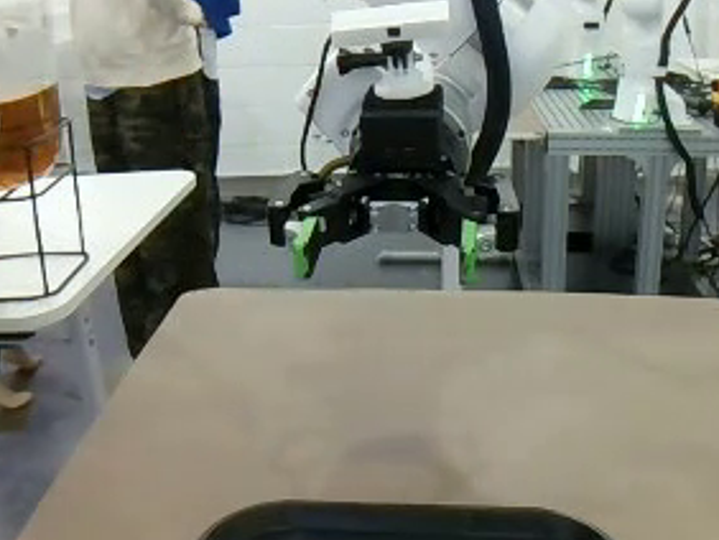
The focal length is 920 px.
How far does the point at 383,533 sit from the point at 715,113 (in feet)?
7.23

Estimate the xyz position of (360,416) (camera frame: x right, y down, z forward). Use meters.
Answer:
(0.001, 0.116, 0.722)

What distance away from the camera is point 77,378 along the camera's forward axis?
2623 millimetres

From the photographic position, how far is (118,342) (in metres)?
2.60

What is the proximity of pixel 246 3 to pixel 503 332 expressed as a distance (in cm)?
345.5

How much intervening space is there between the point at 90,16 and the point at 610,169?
6.060 feet

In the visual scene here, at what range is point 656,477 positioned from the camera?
0.63 metres

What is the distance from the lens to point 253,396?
2.479ft

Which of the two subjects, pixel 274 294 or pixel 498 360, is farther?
pixel 274 294

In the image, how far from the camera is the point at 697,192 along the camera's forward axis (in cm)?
246.7

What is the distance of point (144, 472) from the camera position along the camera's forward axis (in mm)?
650

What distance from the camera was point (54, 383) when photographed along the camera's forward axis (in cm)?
261.0

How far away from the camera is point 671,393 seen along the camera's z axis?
2.461ft

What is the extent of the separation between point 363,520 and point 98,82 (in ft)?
6.39

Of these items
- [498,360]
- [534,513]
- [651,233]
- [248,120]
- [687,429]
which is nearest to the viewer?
[534,513]

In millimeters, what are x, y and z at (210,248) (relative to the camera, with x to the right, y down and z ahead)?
(-441, -69, 2704)

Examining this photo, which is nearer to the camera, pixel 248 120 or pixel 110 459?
pixel 110 459

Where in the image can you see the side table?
(90, 212)
